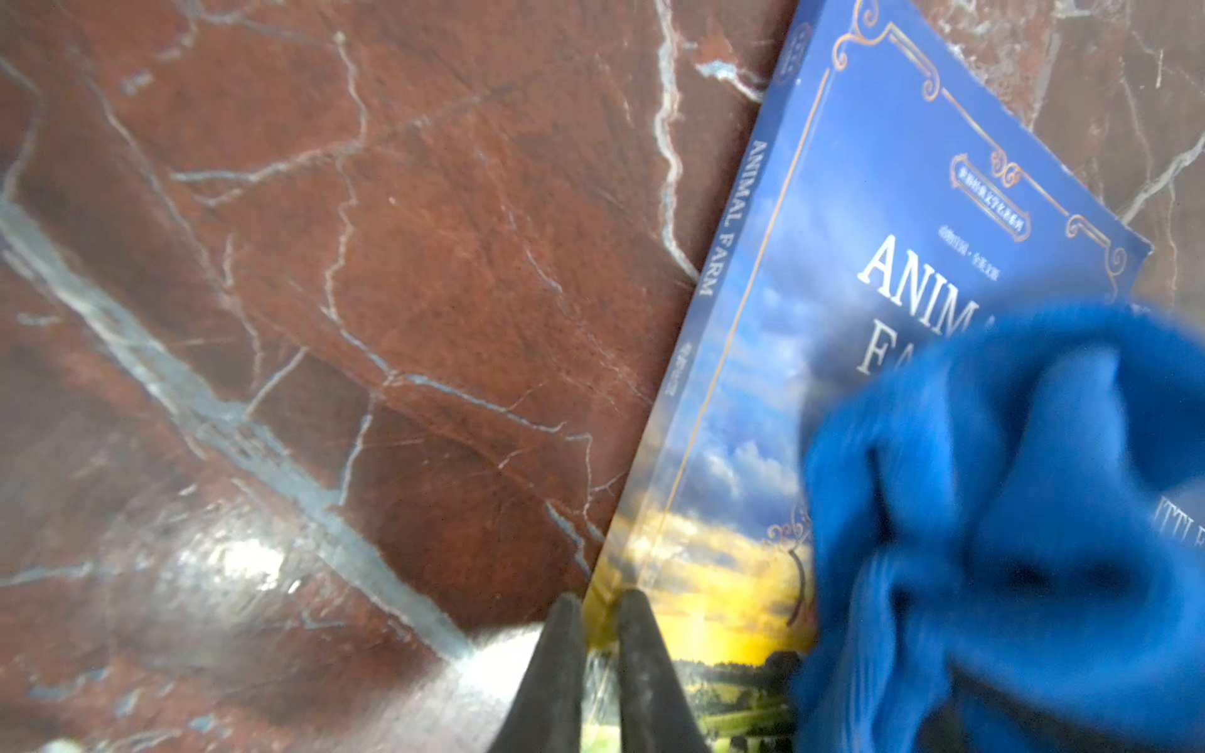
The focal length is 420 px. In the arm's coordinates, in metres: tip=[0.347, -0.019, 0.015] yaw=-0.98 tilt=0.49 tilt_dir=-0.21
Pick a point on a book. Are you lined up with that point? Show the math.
Book: at (905, 221)
Going straight down, the gripper lands at: (600, 610)
Offset right in the image ≈ 0.087 m
Offset up in the image ≈ 0.085 m
Image right, in the arm's axes = (cos(yaw), sin(yaw)) = (cos(-0.98), sin(-0.98)) = (0.557, -0.830)
Image up, in the arm's axes = (-sin(yaw), cos(yaw)) = (0.830, 0.557)
Move = offset right × image right + offset up × image up = 0.087 × (0.557, -0.830) + 0.085 × (0.830, 0.557) = (0.119, -0.025) m
New position = tip + move = (0.347, -0.019) + (0.119, -0.025) = (0.466, -0.044) m
Distance to move = √(0.119² + (-0.025)²) = 0.122 m
Lined up (within 0.02 m)? 0.122 ≥ 0.02, so no
